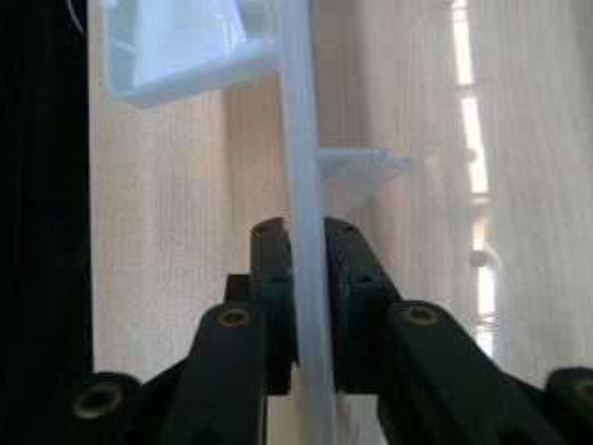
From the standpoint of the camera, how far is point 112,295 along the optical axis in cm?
16.1

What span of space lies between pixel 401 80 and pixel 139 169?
0.380 ft

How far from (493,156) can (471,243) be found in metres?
0.04

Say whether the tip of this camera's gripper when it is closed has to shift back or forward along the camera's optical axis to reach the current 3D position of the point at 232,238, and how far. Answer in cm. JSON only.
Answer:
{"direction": "forward", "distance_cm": 5.1}

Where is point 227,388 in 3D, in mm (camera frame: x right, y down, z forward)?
(-9, 21, 51)

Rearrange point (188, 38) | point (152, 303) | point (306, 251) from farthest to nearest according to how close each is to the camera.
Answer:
1. point (152, 303)
2. point (188, 38)
3. point (306, 251)

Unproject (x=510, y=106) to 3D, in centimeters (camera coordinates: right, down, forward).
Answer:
(8.8, -4.8, 17.2)

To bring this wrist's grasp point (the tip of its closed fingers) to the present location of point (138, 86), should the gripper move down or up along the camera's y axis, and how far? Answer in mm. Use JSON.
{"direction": "up", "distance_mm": 40}

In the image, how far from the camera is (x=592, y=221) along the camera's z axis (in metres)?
0.17

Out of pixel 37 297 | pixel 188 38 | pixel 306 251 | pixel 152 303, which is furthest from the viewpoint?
pixel 37 297

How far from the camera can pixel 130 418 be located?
0.156ft

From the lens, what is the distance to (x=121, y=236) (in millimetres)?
163

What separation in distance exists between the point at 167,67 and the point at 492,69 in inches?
5.48

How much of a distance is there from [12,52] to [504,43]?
0.726 feet

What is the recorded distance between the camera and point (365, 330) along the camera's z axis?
0.07 meters

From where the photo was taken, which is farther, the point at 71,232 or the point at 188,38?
the point at 71,232

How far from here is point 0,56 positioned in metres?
0.17

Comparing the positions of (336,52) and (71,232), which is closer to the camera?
(336,52)

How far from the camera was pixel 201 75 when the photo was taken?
0.09 metres

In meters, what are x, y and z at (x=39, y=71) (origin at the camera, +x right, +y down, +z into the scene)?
(-0.127, -0.075, 0.190)

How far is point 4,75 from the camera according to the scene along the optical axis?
17.5 centimetres

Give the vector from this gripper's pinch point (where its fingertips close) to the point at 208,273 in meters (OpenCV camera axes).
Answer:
(-0.037, 0.014, 0.050)

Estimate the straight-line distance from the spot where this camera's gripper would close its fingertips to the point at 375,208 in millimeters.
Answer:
64

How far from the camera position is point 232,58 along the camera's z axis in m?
0.09

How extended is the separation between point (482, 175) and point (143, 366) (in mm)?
158
